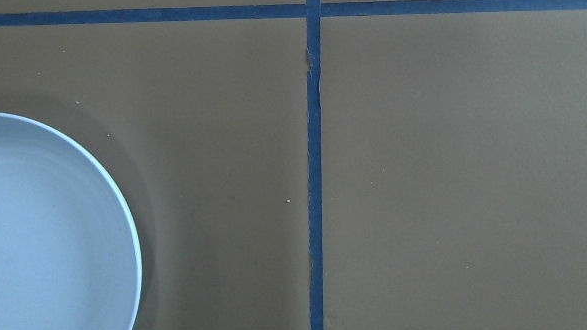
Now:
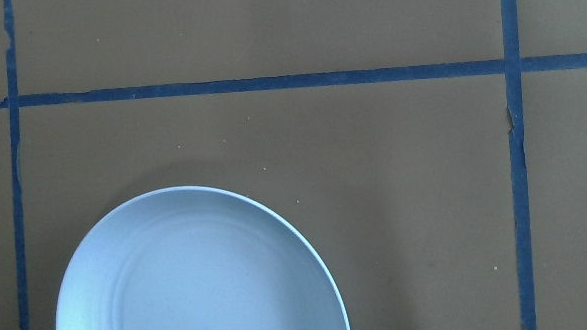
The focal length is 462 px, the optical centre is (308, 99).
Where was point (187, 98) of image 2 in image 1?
[4, 29]
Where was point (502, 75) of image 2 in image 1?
[303, 18]
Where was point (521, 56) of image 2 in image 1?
[321, 2]
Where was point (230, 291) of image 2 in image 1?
[36, 222]
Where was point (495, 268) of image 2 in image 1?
[289, 201]
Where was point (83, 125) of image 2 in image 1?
out of view
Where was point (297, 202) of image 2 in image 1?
[108, 136]
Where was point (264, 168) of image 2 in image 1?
[77, 101]
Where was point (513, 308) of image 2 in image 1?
[303, 239]
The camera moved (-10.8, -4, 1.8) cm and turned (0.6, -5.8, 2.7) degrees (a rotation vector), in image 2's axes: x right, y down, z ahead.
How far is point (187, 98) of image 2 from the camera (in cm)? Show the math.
Match in image 1: (4, 29)
Lens distortion: small
Without the rotation = (4, 29) rotated by (-0.6, 5.8, -2.7) degrees = (65, 50)
Shift in x = 65 - 187 = -122 px
Pixels from centre = 65 - 308 = -243 px
Depth = (focal length × move right - pixels from centre × move ahead) / shift = (462 × (-10.8) - (-243) × 1.8) / (-122) = (-4989.6 - (-437.4)) / (-122) = -4552.2 / (-122) = 37.3 cm
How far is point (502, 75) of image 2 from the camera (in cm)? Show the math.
Match in image 1: (303, 18)
Lens distortion: small
Without the rotation = (303, 18) rotated by (-0.6, 5.8, -2.7) degrees = (346, 22)
Shift in x = 346 - 502 = -156 px
Pixels from centre = 346 - 308 = 38 px
Depth = (focal length × move right - pixels from centre × move ahead) / shift = (462 × (-10.8) - 38 × 1.8) / (-156) = (-4989.6 - 68.4) / (-156) = -5058 / (-156) = 32.4 cm
